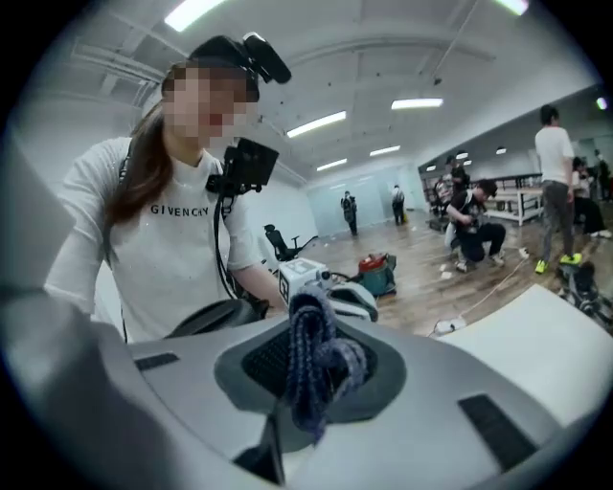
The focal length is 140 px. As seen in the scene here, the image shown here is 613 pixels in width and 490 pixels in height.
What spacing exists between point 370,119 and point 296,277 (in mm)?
5735

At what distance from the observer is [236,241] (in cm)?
48.2

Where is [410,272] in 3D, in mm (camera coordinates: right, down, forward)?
(1406, 392, 1778)

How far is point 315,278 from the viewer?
0.846ft

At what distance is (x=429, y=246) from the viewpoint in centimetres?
224.8

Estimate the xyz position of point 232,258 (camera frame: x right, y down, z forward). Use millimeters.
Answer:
(-280, 53, 486)

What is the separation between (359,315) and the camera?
0.171 m

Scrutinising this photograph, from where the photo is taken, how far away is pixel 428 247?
2242 mm

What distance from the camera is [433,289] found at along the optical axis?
4.103 feet

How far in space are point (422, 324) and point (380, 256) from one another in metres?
0.822

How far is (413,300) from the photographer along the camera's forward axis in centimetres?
126.2

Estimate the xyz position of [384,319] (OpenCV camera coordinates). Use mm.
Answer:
(703, 706, 1192)

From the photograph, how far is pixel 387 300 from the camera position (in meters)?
1.446

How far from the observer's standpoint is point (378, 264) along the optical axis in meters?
1.472

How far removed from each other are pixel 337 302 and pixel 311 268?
0.089m
